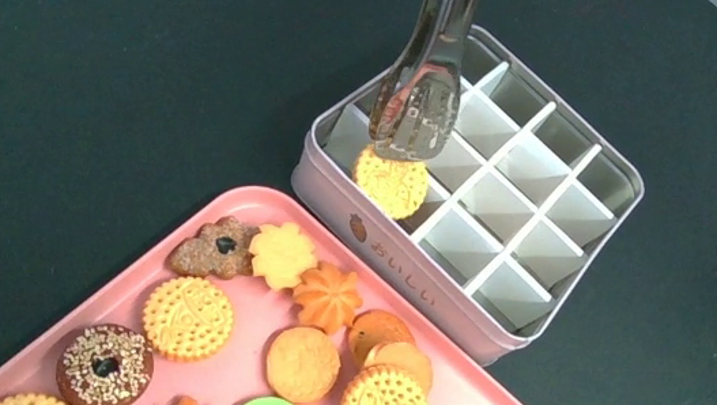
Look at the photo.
- Answer this for the image: the spot at 147,279 closer to the camera than the spot at 308,18?
- Yep
- Estimate the distance that separates the spot at 278,48 and the spot at 325,34. Tell me briefly.
- Looks like 4.3 cm.
- I need to know: is the spot at 325,34 nearer the camera than the spot at 589,201 is?
- Nope
- Depth estimate for the spot at 476,253, please. Tell me briefly.
- Around 36.5 cm.
- Does the spot at 278,48 lie farther from the camera than the spot at 374,180?
- Yep
